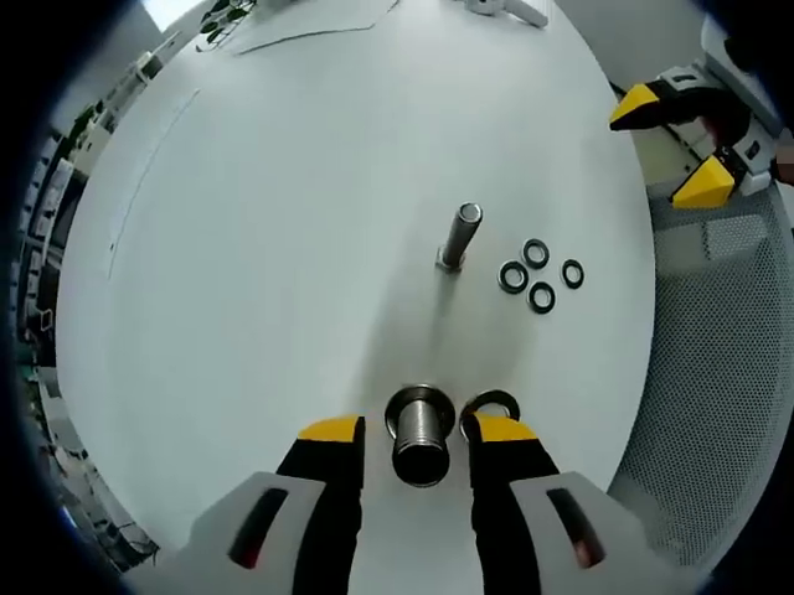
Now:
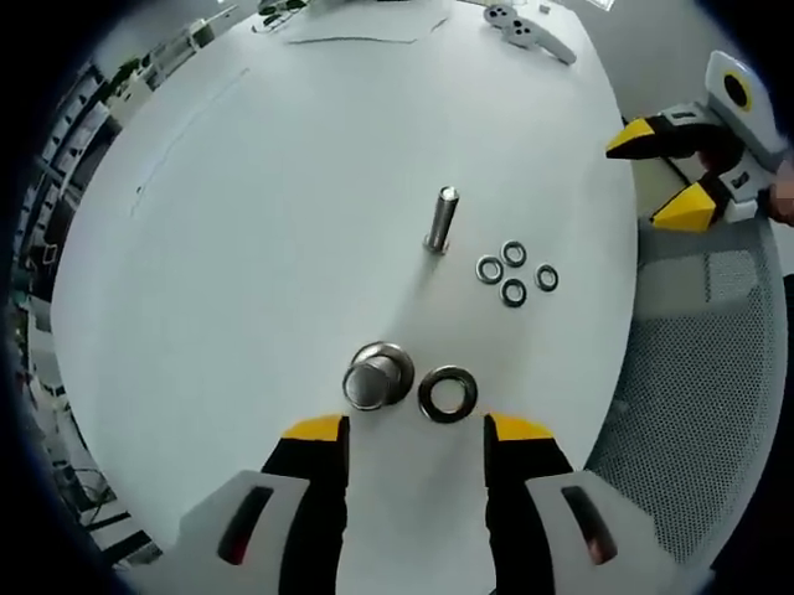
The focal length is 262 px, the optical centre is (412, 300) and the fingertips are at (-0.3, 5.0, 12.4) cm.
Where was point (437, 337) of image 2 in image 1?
[470, 363]
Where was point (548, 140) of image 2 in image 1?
[542, 116]
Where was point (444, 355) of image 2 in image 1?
[481, 379]
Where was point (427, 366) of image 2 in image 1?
[465, 394]
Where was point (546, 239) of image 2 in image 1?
[561, 231]
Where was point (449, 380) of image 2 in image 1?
[490, 405]
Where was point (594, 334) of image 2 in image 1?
[623, 325]
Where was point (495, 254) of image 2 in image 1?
[516, 258]
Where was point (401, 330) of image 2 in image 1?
[431, 362]
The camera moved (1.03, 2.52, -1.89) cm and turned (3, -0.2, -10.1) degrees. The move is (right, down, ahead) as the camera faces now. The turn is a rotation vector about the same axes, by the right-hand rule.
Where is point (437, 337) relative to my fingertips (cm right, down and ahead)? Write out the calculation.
Same point in image 1: (470, 363)
Lens distortion: small
Corrected for the turn = (470, 363) rotated by (-3, 0.2, 10.1) degrees = (458, 387)
Disparity in y = 387 - 337 = 50 px
Pixels from centre = 387 - 300 = 87 px
Depth = (focal length * move down - pixels from centre * move ahead) / disparity = (262 * 2.52 - 87 * (-1.89)) / 50 = (660.24 - (-164.43)) / 50 = 824.67 / 50 = 16.5 cm
Right of the camera = (x - centre x) * depth / focal length = (437 - 412) * 16.5 / 262 = 1.6 cm
Down from the camera = (y - centre y) * depth / focal length = (337 - 300) * 16.5 / 262 = 2.3 cm
From the fingertips = (right, down, depth) - fingertips = (1.6, 2.3, 16.5) - (-0.3, 5.0, 12.4) = (1.9, -2.7, 4.1) cm
Between the fingers? no
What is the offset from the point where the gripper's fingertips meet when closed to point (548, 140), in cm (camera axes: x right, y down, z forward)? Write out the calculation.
Same point in image 1: (542, 116)
Lens distortion: large, but it has little effect on this depth
Corrected for the turn = (542, 116) rotated by (-3, 0.2, 10.1) degrees = (567, 160)
Disparity in y = 160 - 140 = 20 px
Pixels from centre = 160 - 300 = -140 px
Depth = (focal length * move down - pixels from centre * move ahead) / disparity = (262 * 2.52 - (-140) * (-1.89)) / 20 = (660.24 - 264.6) / 20 = 395.64 / 20 = 19.8 cm
Right of the camera ~ 13.6 cm
Down from the camera ~ -15.9 cm
From the fingertips = (right, down, depth) - fingertips = (13.6, -15.9, 19.8) - (-0.3, 5.0, 12.4) = (13.9, -20.9, 7.4) cm
Between the fingers? no
